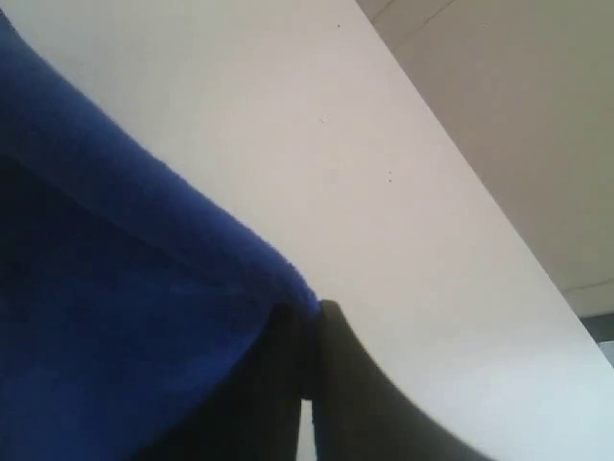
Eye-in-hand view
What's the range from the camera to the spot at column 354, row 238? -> Around 283mm
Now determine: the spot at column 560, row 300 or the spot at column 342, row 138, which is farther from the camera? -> The spot at column 560, row 300
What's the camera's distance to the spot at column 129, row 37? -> Around 244mm
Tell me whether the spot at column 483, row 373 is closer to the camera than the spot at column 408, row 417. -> No
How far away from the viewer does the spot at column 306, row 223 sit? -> Around 266mm
